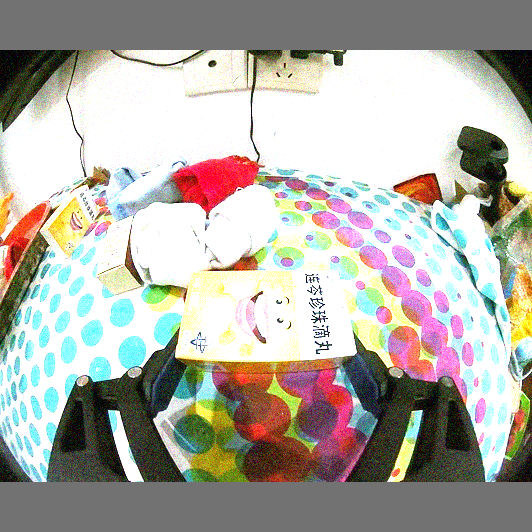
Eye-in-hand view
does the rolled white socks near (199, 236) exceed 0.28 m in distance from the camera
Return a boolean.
False
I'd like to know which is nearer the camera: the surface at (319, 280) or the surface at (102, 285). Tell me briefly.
Should be the surface at (319, 280).
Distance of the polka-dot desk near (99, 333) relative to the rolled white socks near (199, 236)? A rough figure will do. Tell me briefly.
Somewhere around 0.12 m.
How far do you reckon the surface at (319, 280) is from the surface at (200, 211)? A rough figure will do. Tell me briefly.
Estimated: 0.10 m.
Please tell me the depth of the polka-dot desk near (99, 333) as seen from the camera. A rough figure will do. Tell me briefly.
I'd say 0.12 m.
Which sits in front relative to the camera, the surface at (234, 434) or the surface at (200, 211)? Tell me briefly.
I'd say the surface at (234, 434).
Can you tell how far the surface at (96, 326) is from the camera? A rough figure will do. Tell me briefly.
0.13 m.
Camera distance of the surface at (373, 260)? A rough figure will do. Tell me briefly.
It's roughly 0.17 m from the lens.
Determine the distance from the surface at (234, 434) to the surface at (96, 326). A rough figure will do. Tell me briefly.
About 0.14 m apart.
